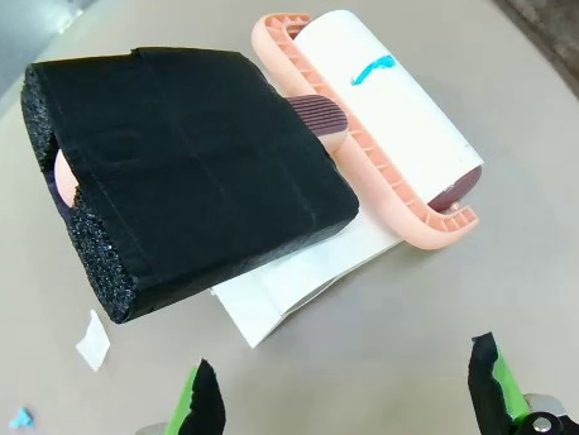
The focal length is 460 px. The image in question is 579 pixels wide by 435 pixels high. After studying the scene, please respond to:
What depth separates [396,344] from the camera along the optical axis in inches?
9.01

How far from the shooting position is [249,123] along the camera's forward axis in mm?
145

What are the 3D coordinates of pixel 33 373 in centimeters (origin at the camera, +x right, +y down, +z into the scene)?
(-17.9, 10.9, 27.3)

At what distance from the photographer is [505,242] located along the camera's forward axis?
0.737 ft

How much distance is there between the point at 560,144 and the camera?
225 millimetres

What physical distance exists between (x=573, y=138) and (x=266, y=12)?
20.4 cm

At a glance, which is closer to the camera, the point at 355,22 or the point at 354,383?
the point at 355,22

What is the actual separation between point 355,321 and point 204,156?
0.470ft

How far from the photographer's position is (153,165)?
0.115 metres

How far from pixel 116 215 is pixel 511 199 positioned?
0.203 meters

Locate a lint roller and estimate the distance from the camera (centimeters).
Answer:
(384, 111), 19.0 centimeters

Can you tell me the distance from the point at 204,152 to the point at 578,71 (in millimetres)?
221

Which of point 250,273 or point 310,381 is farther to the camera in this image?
point 310,381

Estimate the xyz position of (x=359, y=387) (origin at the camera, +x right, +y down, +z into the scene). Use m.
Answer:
(0.037, 0.090, 0.229)

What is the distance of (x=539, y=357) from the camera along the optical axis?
0.692 feet

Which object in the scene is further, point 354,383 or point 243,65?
point 354,383

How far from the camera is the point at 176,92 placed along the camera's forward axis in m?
0.134

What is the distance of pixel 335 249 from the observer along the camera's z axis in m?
0.165
